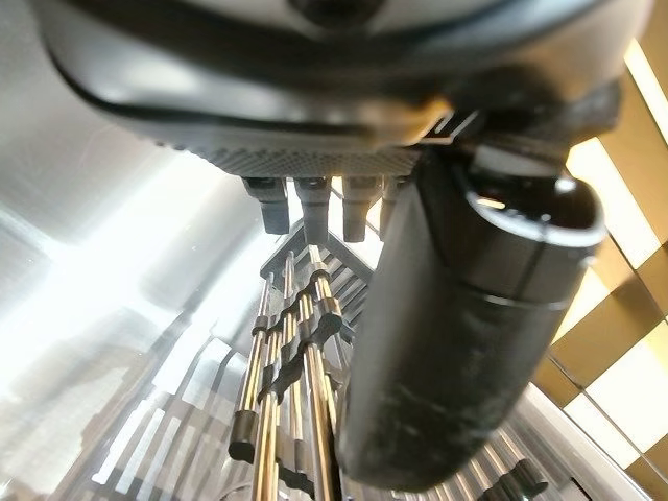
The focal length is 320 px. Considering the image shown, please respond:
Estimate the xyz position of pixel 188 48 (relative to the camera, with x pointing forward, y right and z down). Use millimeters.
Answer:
(44, -22, -30)

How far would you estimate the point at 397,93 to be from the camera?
0.046 m

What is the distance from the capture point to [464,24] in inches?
1.56

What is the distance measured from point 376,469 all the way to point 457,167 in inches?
2.73

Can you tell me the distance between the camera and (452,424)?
63 mm

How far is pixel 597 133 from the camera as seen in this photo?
0.181 ft

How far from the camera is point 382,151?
6.8 centimetres

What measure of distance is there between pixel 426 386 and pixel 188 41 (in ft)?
0.222

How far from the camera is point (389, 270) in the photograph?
0.203 feet

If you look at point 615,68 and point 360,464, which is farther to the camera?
point 360,464

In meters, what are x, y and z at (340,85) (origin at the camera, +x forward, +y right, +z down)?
(0.046, -0.001, -0.026)

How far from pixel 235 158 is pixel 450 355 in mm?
60

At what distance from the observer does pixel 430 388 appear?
0.060m

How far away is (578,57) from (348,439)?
8.7 cm

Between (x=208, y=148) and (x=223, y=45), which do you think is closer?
(x=223, y=45)

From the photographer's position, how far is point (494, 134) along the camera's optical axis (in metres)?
0.051

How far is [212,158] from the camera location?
70 mm

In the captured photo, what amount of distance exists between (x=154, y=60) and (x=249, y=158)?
0.084 feet

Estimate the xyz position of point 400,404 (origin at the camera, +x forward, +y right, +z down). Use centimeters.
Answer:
(6.4, 1.1, 2.9)

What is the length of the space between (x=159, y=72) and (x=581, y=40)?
6.0 cm

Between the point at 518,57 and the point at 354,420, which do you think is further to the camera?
the point at 354,420
